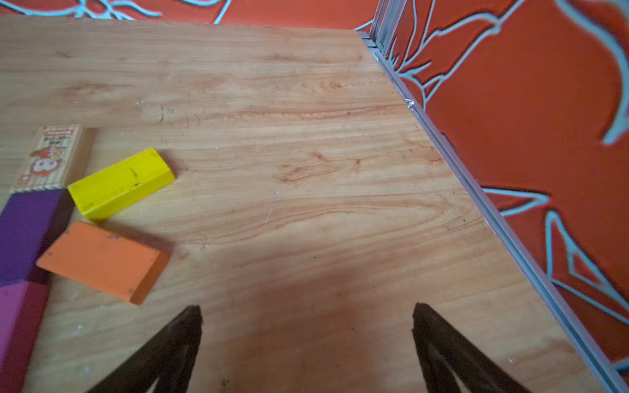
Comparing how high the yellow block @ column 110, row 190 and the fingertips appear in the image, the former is higher.
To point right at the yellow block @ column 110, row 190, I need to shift 14.6 cm to the left and 1.7 cm up.
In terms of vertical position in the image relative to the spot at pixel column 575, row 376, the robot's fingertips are further up.
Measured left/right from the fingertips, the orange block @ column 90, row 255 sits 13.5 cm to the left.
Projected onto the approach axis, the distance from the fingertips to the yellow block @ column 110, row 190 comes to 8.1 cm.
